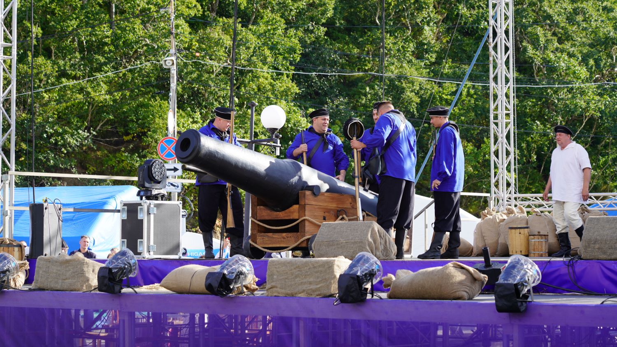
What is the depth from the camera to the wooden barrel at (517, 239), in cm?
1477.3
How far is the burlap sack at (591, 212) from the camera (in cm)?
1607.8
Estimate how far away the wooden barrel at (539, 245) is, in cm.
1456.2
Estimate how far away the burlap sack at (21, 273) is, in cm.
1435.2
